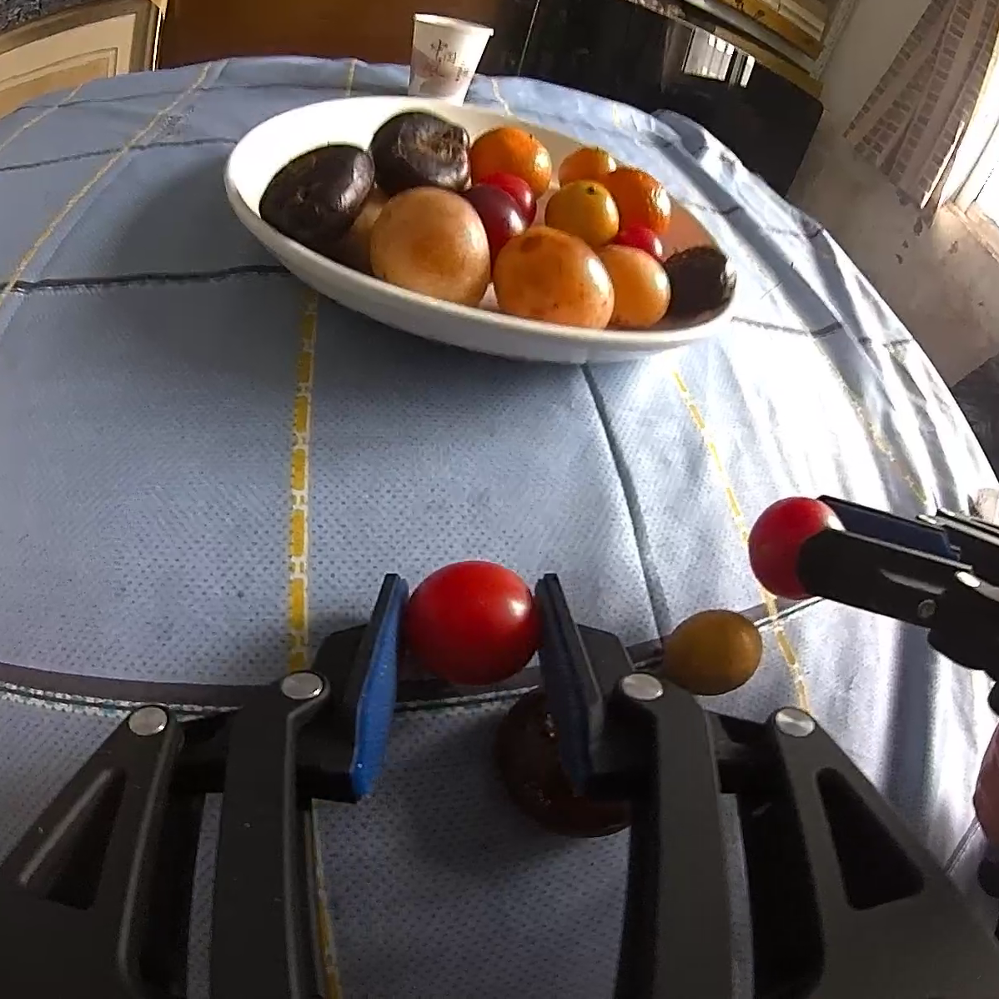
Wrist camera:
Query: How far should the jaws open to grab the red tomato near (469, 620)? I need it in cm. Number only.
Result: 2.9
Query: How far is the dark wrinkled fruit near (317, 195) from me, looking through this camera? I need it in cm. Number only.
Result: 14.7
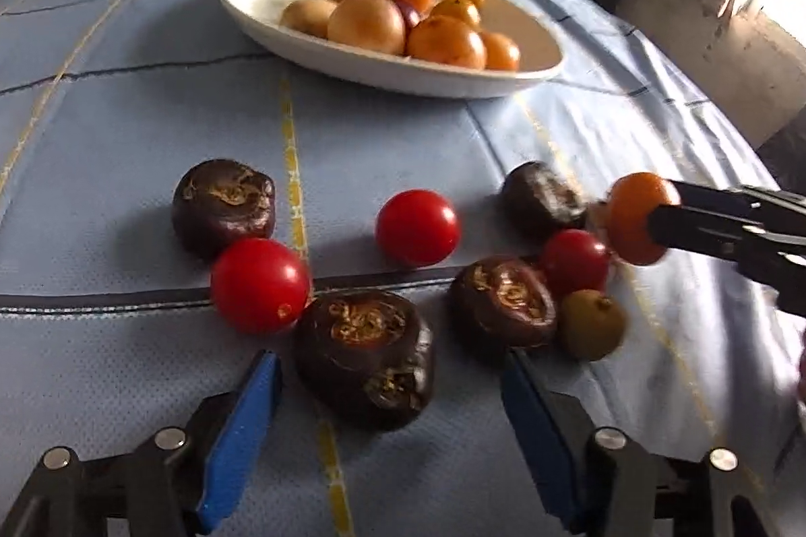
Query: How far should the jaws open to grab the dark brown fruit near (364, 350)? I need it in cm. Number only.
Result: 4.0
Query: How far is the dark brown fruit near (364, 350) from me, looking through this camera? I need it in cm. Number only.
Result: 11.4
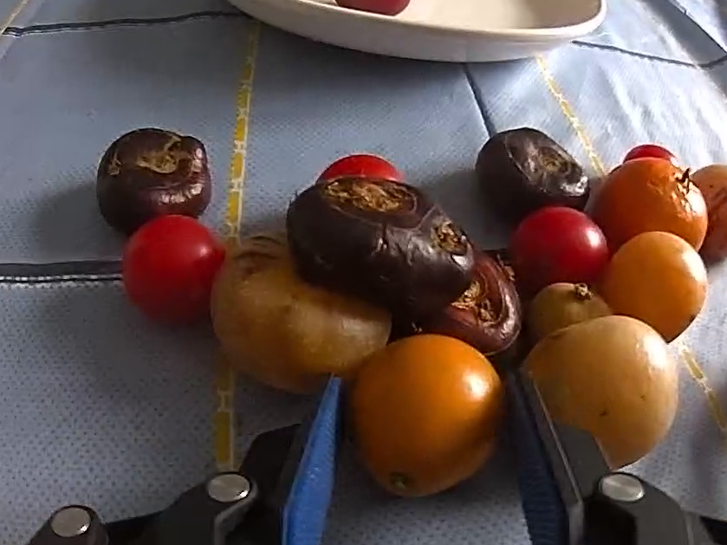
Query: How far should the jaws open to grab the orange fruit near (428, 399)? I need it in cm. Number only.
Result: 3.5
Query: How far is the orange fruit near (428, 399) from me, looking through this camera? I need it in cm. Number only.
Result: 11.1
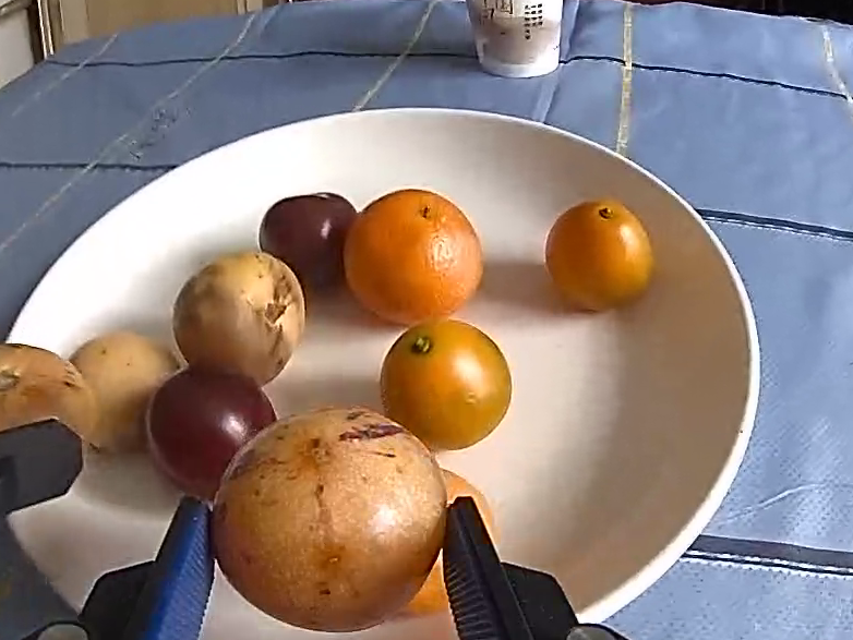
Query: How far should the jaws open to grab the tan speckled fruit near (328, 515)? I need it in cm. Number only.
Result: 4.0
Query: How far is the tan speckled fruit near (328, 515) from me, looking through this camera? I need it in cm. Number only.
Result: 10.8
